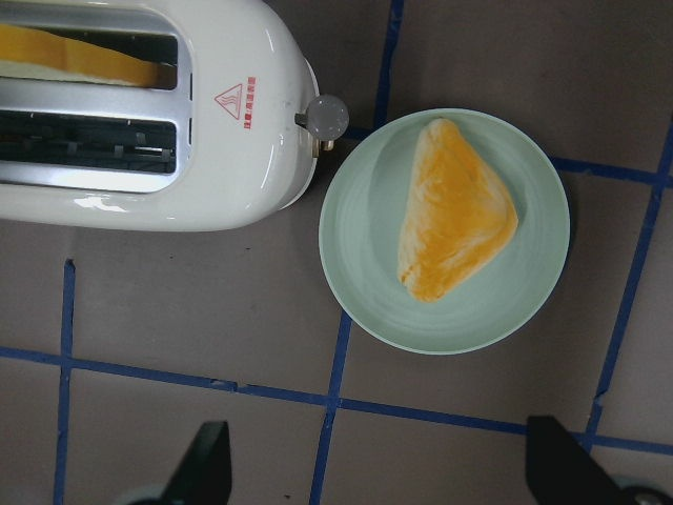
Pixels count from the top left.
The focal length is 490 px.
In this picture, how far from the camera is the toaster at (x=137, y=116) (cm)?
25.1cm.
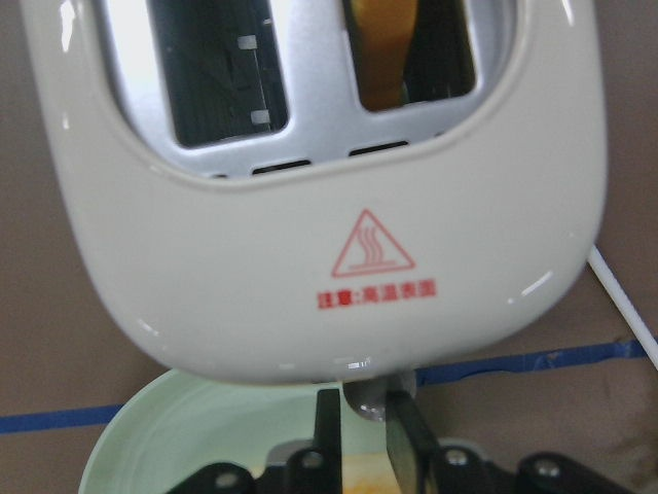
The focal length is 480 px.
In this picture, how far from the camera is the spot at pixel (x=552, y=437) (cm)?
26.0cm.
